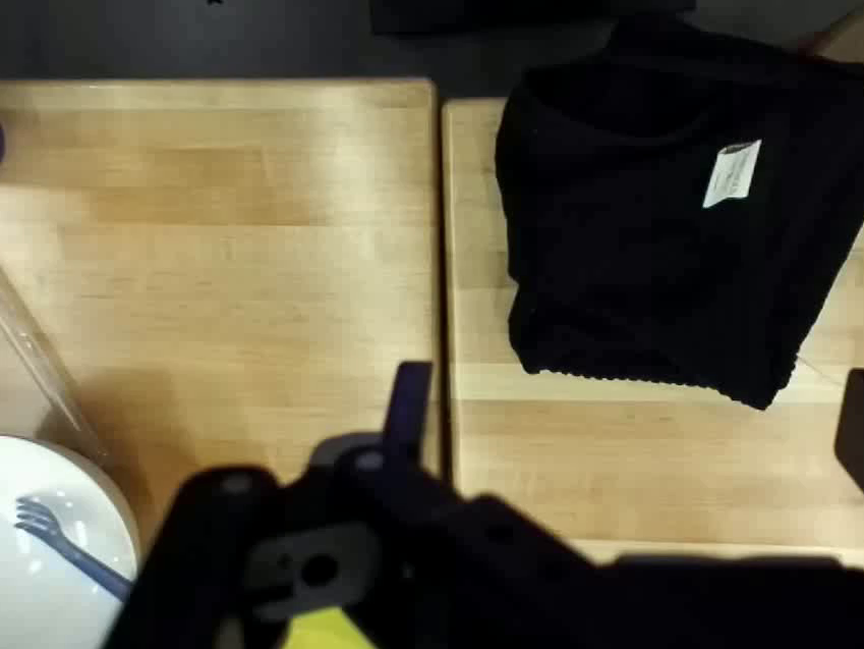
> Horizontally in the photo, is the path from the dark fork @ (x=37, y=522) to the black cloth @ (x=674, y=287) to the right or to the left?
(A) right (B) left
(A) right
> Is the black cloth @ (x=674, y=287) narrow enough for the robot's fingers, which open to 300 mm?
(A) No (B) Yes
(B) Yes
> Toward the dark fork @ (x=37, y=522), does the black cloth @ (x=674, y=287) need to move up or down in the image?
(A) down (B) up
(A) down
